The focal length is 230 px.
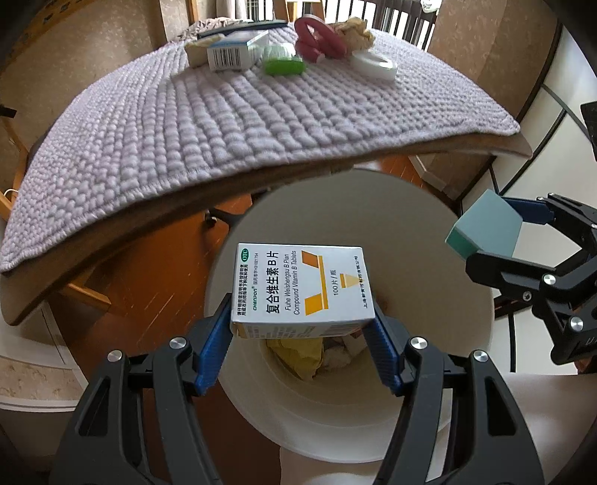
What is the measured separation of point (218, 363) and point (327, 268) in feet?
0.20

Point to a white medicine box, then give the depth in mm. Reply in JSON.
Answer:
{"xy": [300, 285], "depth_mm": 93}

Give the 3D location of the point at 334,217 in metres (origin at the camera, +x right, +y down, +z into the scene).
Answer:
(0.039, -0.027, 0.236)

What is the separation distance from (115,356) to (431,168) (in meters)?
1.45

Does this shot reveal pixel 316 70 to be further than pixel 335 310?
Yes

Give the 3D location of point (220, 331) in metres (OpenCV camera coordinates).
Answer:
(-0.031, 0.035, 0.084)

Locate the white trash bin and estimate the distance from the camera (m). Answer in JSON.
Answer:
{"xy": [362, 410], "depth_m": 0.195}

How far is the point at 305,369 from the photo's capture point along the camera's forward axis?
0.817 feet

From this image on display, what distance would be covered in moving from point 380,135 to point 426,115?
2.67 inches

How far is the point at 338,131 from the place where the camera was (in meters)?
0.12

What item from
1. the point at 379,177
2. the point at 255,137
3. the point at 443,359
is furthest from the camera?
the point at 379,177

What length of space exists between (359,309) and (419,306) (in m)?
0.24

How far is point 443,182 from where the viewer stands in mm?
1142

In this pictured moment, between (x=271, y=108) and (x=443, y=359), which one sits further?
(x=271, y=108)

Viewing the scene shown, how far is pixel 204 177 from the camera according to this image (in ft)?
0.34

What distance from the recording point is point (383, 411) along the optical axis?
18.5 cm

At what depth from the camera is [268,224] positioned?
199 millimetres

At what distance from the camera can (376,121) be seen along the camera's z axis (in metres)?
0.13

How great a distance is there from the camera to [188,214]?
0.357 feet
